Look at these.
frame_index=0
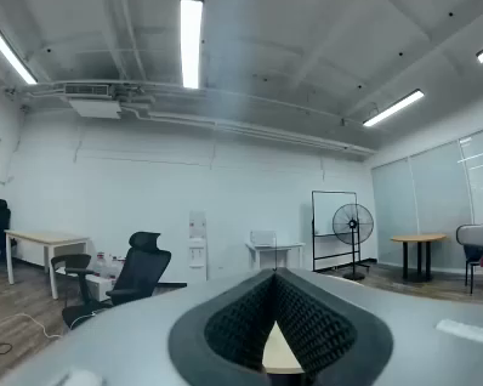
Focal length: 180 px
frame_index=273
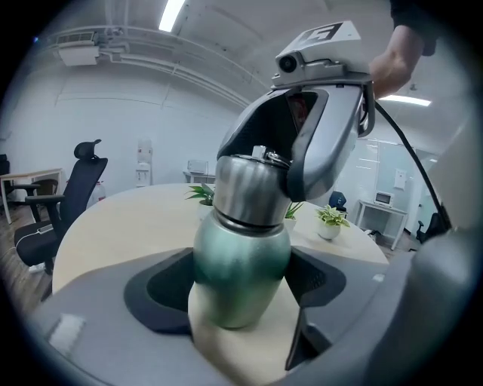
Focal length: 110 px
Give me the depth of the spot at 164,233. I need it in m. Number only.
0.18

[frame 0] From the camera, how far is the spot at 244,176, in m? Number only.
3.36

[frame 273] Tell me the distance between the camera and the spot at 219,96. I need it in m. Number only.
2.43

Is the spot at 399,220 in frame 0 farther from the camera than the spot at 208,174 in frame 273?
yes

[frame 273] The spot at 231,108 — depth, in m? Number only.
2.74

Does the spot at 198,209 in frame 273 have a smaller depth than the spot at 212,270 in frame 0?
yes

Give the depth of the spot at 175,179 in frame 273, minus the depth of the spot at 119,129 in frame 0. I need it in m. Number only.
-0.70

